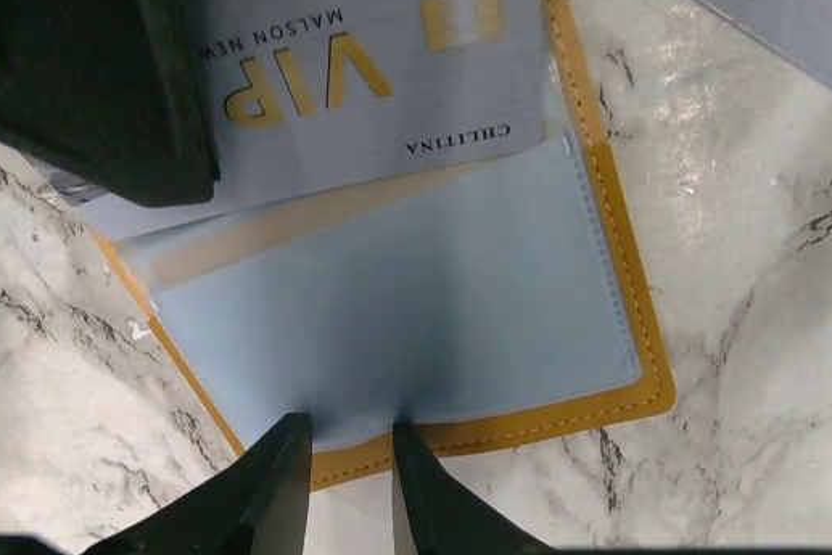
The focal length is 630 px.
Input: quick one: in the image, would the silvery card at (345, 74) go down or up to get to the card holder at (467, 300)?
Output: down
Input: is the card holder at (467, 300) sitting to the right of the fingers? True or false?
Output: true
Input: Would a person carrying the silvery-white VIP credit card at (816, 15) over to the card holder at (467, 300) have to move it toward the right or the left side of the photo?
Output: left
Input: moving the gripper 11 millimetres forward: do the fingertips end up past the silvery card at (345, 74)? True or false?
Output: false
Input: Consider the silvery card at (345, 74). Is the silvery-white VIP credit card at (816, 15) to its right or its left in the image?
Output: right
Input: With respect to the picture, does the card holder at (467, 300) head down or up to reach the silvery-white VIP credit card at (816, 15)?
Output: up
